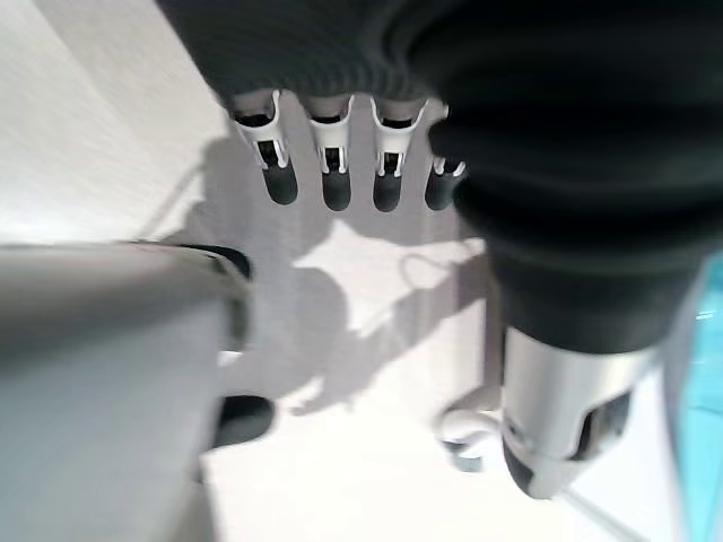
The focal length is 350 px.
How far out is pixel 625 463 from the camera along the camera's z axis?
393 mm

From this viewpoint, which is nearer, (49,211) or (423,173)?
(49,211)

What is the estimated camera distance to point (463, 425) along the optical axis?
0.625m

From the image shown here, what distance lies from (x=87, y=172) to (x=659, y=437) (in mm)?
733

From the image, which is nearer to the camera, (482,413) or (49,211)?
(49,211)

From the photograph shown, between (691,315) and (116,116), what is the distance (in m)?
0.690

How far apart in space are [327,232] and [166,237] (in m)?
0.240

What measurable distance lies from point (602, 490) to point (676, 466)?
99 mm

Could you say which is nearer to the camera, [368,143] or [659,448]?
[659,448]

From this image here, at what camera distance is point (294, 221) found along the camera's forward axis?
0.565m

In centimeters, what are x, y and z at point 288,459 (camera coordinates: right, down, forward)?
(-11.9, 28.2, 62.0)

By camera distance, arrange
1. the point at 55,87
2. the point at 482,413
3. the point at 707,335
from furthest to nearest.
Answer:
the point at 482,413 → the point at 55,87 → the point at 707,335

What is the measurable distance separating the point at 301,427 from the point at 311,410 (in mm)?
34

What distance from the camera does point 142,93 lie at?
46.6cm

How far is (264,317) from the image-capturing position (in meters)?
0.568

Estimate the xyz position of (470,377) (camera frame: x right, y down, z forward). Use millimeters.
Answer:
(244, 163, 733)

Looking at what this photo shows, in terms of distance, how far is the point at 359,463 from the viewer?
0.678m

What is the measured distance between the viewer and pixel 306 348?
1.975 feet

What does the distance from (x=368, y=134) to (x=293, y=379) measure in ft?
1.426

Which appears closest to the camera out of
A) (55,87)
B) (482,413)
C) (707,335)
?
(707,335)

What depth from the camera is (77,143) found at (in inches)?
17.47

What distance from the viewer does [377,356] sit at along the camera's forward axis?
653mm

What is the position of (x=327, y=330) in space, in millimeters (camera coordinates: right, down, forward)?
(-51, 52, 611)
